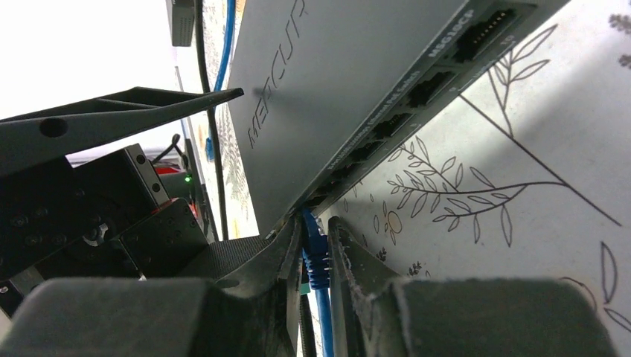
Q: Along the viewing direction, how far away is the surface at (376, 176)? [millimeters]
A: Looks like 121 millimeters.
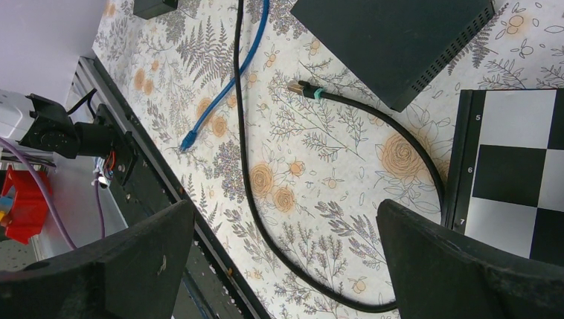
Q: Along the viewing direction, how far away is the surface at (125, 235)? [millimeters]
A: Looks like 100 millimeters.
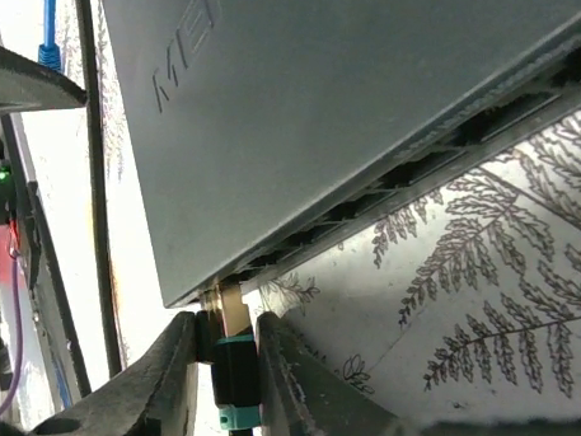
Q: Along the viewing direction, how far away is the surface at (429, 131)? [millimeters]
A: Looks like 72 millimeters.
